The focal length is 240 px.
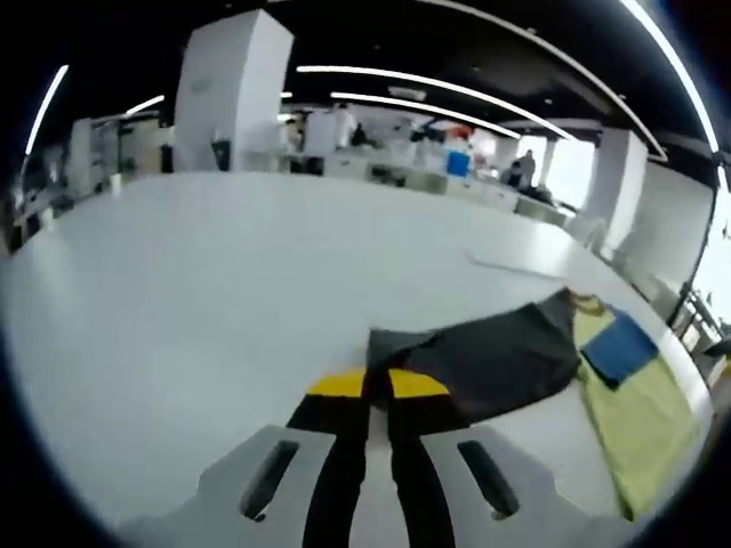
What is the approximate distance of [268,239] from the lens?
37.1 centimetres

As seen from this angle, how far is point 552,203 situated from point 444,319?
114.87 inches

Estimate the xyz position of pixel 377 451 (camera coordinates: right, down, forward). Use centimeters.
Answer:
(0.2, 11.8, 12.5)

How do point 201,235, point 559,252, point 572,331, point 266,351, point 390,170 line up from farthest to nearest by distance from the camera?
point 390,170, point 559,252, point 201,235, point 572,331, point 266,351

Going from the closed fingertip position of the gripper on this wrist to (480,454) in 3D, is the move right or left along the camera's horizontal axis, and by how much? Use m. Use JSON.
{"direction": "right", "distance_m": 0.031}

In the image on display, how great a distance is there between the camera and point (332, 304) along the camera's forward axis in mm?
255

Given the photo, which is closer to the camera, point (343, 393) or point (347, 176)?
point (343, 393)

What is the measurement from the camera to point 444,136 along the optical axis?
5051 mm

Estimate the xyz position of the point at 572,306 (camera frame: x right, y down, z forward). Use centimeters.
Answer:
(33.9, 6.4, 30.9)

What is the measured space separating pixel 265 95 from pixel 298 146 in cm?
92.0

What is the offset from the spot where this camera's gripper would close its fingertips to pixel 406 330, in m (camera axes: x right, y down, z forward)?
(0.034, 0.010, 0.110)

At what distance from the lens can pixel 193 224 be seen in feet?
1.27

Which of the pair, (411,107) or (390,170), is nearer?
(390,170)

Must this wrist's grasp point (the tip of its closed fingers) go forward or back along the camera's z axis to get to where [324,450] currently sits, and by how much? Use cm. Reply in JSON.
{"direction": "back", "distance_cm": 7.1}

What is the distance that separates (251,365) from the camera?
16.7 cm

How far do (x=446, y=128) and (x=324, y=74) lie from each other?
3.33 metres

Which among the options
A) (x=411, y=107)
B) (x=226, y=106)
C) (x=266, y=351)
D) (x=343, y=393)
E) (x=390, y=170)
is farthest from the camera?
(x=411, y=107)

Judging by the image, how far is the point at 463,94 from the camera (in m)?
4.31

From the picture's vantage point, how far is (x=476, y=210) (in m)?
0.81

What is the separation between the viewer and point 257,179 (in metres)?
0.78

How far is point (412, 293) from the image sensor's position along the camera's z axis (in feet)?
0.96

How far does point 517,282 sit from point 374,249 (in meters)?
0.26

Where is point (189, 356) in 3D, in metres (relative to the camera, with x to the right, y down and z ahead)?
(-0.160, 0.075, 0.153)

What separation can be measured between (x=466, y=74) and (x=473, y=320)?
5039 mm

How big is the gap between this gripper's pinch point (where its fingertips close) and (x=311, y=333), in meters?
0.10

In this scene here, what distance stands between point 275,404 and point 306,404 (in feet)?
0.30

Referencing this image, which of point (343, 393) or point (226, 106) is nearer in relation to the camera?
point (343, 393)
